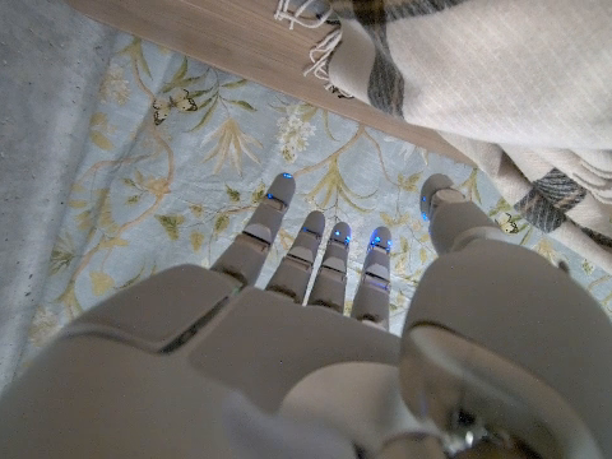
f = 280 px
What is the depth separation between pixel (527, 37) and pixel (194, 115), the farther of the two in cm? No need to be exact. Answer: 46 cm
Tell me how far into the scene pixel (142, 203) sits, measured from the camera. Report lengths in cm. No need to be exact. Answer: 59 cm
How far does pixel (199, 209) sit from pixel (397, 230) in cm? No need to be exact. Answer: 39 cm
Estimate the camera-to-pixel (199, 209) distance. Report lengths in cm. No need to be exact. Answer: 58 cm
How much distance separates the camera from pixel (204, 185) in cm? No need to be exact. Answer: 58 cm
